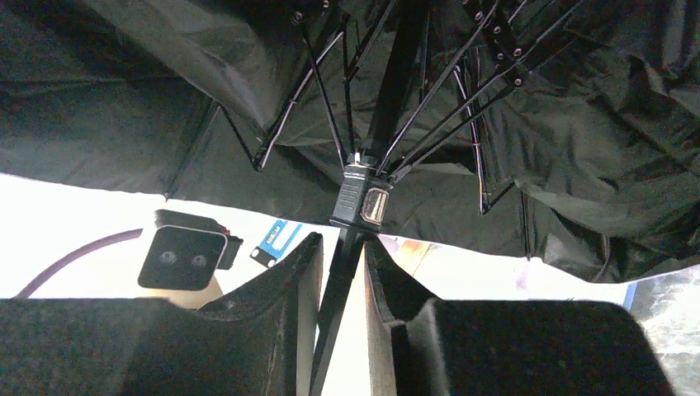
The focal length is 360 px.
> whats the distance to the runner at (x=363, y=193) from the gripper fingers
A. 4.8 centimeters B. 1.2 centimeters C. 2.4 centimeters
C. 2.4 centimeters
